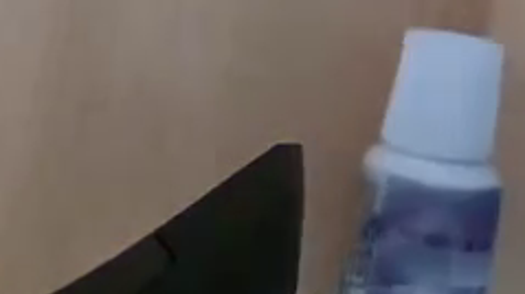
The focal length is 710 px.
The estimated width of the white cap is 0.6 inches.
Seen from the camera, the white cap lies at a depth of 4.2 inches.
